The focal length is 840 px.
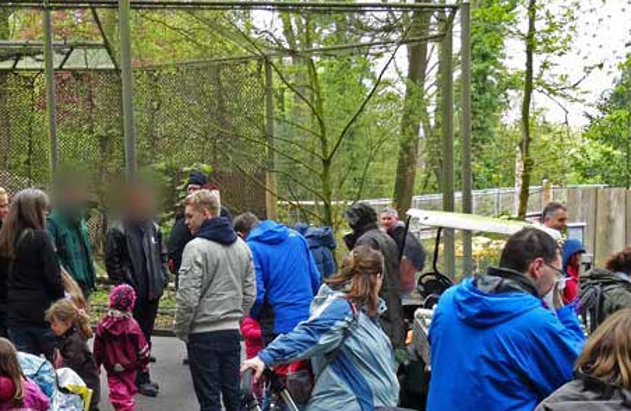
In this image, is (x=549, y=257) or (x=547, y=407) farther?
(x=549, y=257)

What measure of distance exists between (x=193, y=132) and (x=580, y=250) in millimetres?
4366

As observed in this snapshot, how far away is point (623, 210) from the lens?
1951cm

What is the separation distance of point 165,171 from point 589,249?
1415 centimetres

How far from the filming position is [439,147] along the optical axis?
9.04m

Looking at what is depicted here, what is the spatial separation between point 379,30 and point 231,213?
8.08 ft

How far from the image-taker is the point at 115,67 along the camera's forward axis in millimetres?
10363

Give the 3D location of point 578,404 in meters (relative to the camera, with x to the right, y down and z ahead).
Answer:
(0.75, 0.57, 2.39)

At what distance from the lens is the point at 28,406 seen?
471cm

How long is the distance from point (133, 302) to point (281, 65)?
10.9 ft

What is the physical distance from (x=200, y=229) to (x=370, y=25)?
11.9ft

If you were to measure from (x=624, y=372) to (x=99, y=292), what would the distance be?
1010 centimetres

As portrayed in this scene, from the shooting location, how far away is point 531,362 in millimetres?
3098

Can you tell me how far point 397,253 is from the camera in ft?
22.6

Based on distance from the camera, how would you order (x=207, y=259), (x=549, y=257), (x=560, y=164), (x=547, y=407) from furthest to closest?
(x=560, y=164) > (x=207, y=259) > (x=549, y=257) > (x=547, y=407)

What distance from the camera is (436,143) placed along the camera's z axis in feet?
29.8

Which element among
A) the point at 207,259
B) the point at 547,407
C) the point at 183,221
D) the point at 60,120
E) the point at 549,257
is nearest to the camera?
the point at 547,407

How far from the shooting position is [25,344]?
5946 mm

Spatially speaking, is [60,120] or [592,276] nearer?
[592,276]

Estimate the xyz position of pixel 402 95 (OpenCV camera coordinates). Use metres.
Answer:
(0.91, -1.14, 8.78)

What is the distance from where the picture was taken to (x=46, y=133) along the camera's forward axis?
33.3 feet

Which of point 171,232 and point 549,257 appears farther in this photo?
point 171,232

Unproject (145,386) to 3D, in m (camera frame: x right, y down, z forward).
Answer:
(-1.62, 1.73, 8.00)
